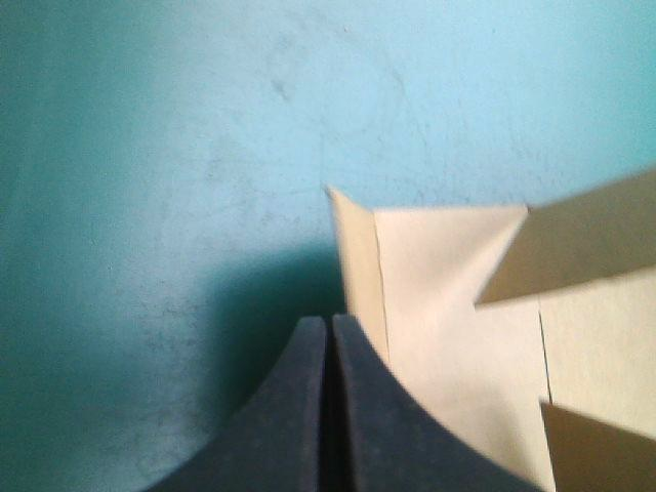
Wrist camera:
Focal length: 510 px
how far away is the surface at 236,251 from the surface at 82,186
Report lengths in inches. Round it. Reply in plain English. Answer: Going straight from the surface at 82,186 to the surface at 236,251 covers 3 in.
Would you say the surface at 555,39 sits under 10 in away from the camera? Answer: No.
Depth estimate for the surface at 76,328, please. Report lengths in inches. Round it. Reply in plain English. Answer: The surface at 76,328 appears at a camera distance of 10 in.
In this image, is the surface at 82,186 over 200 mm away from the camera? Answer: Yes.
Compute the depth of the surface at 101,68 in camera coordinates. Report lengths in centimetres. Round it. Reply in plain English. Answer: The estimated depth of the surface at 101,68 from the camera is 27 cm.
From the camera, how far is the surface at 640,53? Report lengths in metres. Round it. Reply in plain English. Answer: The z-distance from the camera to the surface at 640,53 is 0.46 m.
